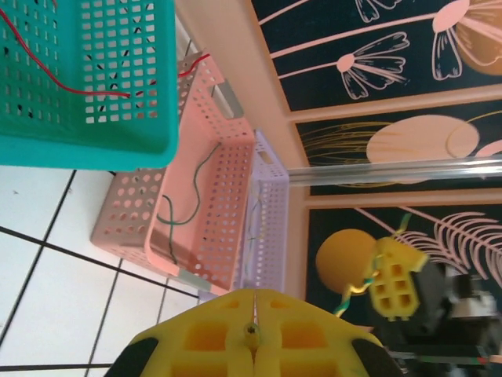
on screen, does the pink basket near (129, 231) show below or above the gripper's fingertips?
Above
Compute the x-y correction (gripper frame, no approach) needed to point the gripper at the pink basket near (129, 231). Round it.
Left: 5 inches, down: 4 inches
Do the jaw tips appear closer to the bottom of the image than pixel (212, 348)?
No
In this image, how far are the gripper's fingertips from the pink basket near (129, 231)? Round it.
About 10 inches
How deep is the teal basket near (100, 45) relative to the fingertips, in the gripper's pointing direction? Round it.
About 11 inches
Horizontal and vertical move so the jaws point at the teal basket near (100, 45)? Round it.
Left: 6 inches, up: 3 inches
